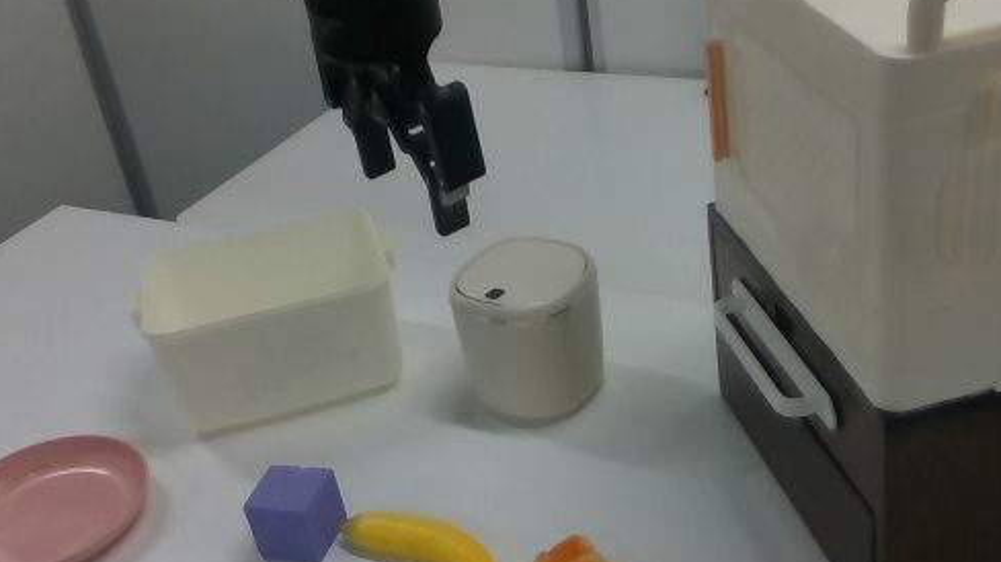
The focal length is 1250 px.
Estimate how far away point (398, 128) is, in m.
0.725
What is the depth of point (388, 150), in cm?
82.3
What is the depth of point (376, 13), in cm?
67.9
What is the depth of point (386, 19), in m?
0.682
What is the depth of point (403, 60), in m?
0.700
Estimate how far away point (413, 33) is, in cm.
69.5
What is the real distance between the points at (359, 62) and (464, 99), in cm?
6.2
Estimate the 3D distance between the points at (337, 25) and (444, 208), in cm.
12.6
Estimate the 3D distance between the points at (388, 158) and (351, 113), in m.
0.057
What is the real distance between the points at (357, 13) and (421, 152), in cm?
9.0
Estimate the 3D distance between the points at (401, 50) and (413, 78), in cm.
2.0
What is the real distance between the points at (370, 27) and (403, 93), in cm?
4.4
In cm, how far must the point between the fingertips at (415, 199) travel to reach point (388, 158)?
4.5
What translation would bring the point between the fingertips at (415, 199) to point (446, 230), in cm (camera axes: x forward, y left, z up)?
-3.8, -2.3, -2.3
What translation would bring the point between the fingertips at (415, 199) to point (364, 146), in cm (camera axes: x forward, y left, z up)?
1.0, 3.4, 3.6
